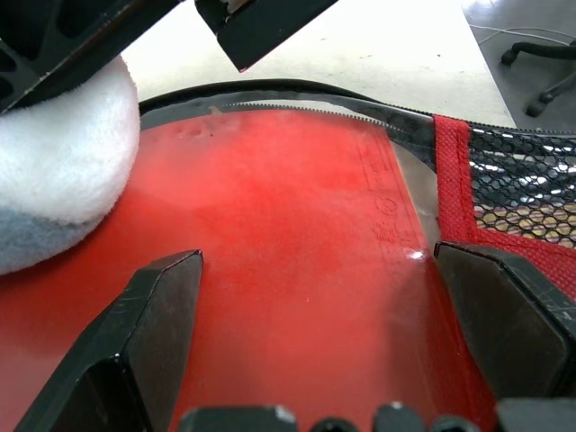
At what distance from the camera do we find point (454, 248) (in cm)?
9.3

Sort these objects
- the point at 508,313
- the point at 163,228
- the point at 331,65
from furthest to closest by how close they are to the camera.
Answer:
the point at 331,65
the point at 163,228
the point at 508,313

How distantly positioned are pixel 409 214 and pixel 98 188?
3.69 inches

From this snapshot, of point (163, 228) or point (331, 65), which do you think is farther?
point (331, 65)

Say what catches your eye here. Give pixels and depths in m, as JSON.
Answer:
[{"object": "paddle", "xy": [271, 234], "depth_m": 0.113}]

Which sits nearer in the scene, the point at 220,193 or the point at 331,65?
the point at 220,193

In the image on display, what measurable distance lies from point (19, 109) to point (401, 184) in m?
0.11

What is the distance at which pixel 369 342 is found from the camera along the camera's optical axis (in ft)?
0.30

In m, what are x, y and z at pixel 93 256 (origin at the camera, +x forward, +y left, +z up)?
(0.106, 0.059, -0.012)

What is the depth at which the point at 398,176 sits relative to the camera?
0.12m

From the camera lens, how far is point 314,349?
92 mm

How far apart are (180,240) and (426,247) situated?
7.6 cm

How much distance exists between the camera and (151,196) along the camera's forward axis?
0.395ft

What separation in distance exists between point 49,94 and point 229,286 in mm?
66

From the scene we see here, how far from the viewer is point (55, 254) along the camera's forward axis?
3.97 inches

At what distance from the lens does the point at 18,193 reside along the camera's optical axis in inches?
3.28

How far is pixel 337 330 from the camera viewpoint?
0.310 feet

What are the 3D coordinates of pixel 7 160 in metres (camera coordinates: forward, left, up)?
(0.079, 0.063, 0.013)
